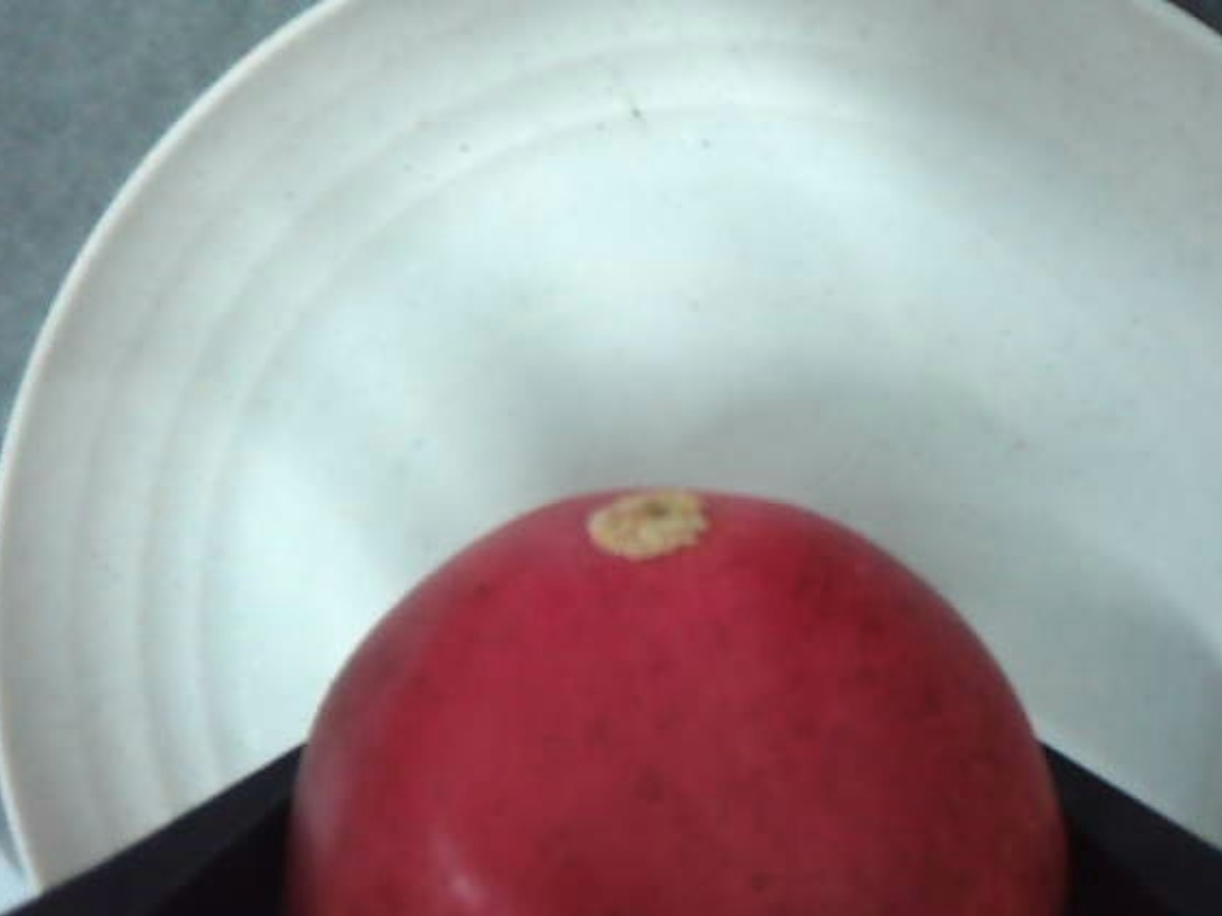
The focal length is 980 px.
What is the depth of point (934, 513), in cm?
14.0
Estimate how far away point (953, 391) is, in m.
0.137
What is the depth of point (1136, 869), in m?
0.086
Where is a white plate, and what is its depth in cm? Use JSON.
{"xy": [966, 276], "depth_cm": 13.5}
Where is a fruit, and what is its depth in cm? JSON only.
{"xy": [669, 771], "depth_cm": 7.5}
